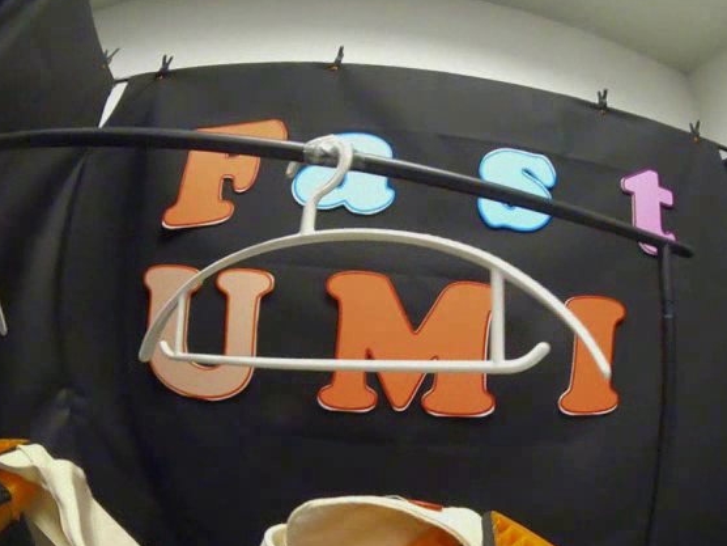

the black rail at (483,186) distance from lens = 37.9 cm
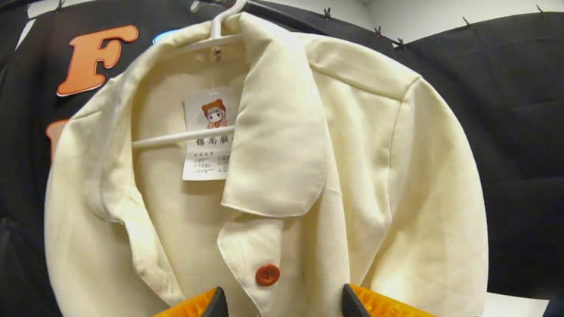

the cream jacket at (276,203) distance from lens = 14.7 cm
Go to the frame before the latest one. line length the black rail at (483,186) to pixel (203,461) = 91.9 cm
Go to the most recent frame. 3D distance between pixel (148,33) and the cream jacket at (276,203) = 101.9 cm
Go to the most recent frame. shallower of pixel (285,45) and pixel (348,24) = Pixel (285,45)
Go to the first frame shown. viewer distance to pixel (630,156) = 106.0 cm
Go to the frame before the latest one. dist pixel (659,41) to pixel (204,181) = 273.2 cm
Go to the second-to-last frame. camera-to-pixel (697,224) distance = 100.3 cm
